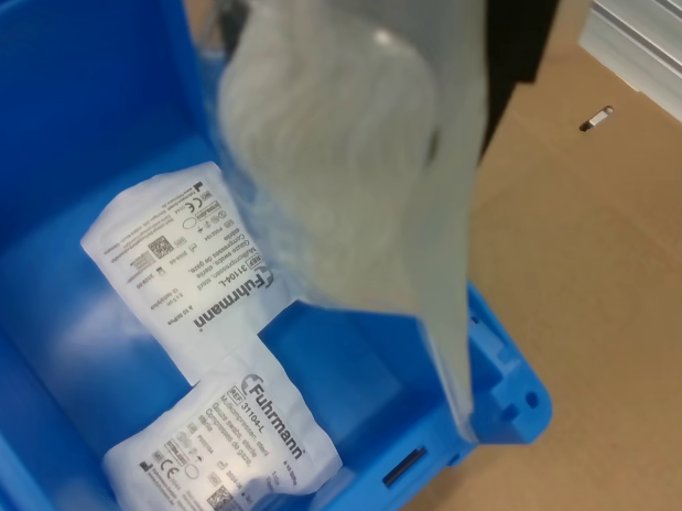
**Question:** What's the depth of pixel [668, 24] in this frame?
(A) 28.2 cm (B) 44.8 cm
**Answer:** (B)

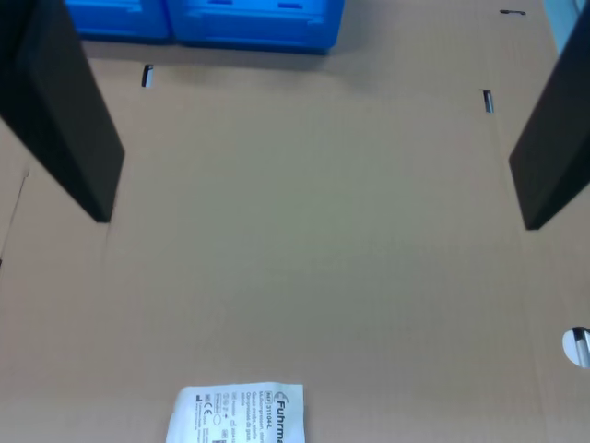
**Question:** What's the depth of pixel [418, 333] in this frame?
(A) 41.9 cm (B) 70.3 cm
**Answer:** (A)

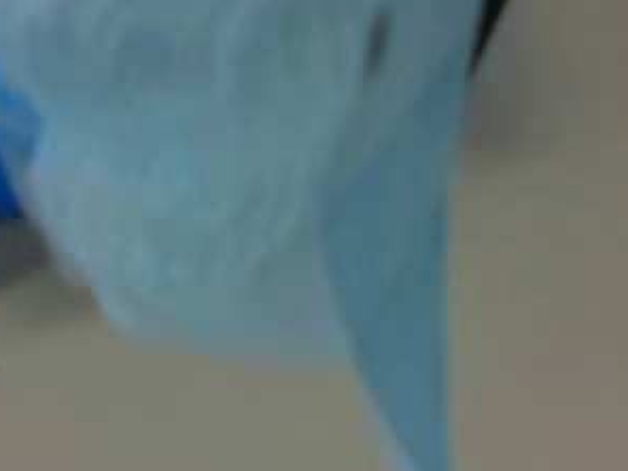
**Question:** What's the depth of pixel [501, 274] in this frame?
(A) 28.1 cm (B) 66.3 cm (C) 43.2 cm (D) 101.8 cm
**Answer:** (C)

